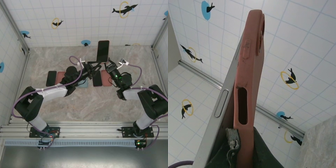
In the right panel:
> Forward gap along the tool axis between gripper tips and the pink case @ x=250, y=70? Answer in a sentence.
The approach-axis offset between the TCP and the pink case @ x=250, y=70 is 1.2 centimeters.
